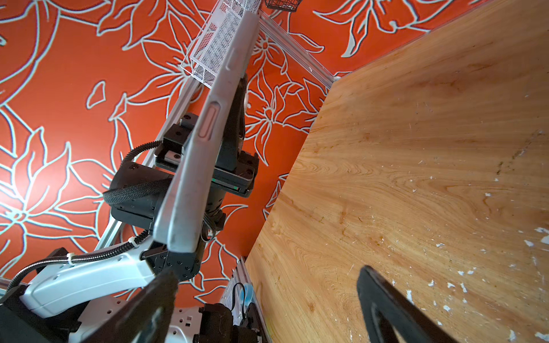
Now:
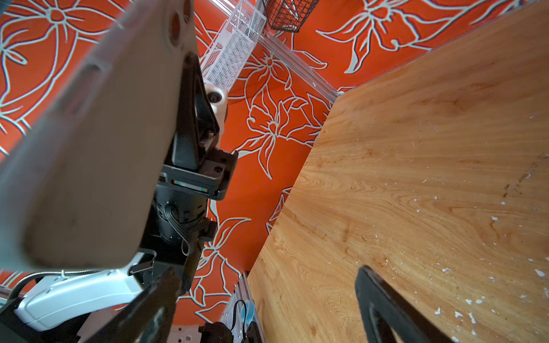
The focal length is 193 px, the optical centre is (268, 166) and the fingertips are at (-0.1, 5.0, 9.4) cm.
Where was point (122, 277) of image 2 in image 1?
[134, 262]
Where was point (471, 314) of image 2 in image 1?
[463, 284]
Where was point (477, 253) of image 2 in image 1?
[470, 228]
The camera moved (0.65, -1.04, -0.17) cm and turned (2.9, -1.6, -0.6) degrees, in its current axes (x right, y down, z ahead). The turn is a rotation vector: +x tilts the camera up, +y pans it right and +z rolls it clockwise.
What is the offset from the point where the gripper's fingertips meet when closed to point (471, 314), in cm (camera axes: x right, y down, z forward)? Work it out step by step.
Match in image 1: (463, 284)
Lens distortion: small, but non-square pixels can throw off triangulation
Estimated depth ≈ 19.5 cm
Right of the camera ≈ 20.7 cm
Down from the camera ≈ 14.1 cm
Offset = (right, down, depth) − fingertips = (20.7, 14.1, 19.5) − (-0.1, 5.0, 9.4) = (20.8, 9.1, 10.1) cm
Would the fingertips close on that exact spot? no
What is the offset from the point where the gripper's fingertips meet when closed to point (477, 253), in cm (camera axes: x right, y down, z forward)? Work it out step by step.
Match in image 1: (470, 228)
Lens distortion: small, but non-square pixels can throw off triangulation
Estimated depth ≈ 21.2 cm
Right of the camera ≈ 23.1 cm
Down from the camera ≈ 9.0 cm
Offset = (right, down, depth) − fingertips = (23.1, 9.0, 21.2) − (-0.1, 5.0, 9.4) = (23.2, 4.0, 11.8) cm
Would the fingertips close on that exact spot? no
